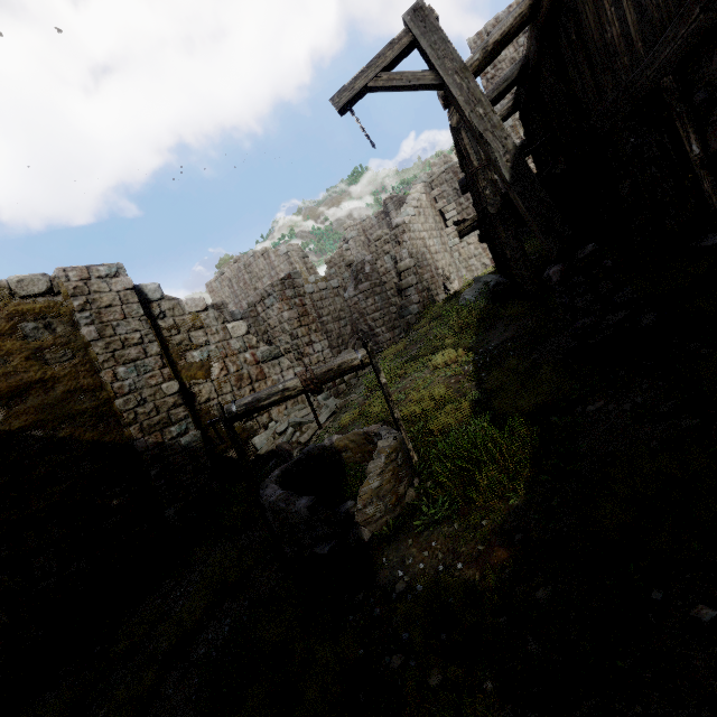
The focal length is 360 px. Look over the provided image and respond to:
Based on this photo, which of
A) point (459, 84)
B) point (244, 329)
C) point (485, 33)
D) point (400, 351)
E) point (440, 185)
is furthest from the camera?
point (440, 185)

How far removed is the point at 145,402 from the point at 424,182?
21.2 m

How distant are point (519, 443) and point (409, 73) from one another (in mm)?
4625

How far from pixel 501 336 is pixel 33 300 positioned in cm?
981

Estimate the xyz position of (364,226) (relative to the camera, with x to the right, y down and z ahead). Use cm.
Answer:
(55, -1170, 3188)

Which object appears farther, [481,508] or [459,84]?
[459,84]

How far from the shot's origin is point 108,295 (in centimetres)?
810

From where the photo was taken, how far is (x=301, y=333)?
1195cm

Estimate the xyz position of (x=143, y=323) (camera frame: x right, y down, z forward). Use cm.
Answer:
(-508, -84, 849)

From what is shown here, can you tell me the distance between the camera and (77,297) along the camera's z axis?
302 inches

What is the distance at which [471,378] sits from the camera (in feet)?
20.8

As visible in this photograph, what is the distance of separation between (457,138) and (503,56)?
1524 cm

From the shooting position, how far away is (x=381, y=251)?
67.9ft

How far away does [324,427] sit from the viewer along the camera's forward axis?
9.82 meters

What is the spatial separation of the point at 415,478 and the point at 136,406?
6.58 metres

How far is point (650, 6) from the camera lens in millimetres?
4410

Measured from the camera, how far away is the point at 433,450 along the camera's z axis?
4.85 m

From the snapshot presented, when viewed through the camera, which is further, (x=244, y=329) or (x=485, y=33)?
(x=485, y=33)

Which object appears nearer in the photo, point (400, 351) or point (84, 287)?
point (84, 287)

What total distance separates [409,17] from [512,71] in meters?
6.77

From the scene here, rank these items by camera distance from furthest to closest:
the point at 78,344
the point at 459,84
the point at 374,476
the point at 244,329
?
the point at 244,329 > the point at 78,344 > the point at 459,84 > the point at 374,476

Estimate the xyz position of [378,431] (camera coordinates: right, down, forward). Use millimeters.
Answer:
(281, 1051, 5137)

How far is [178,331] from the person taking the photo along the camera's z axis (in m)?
9.32
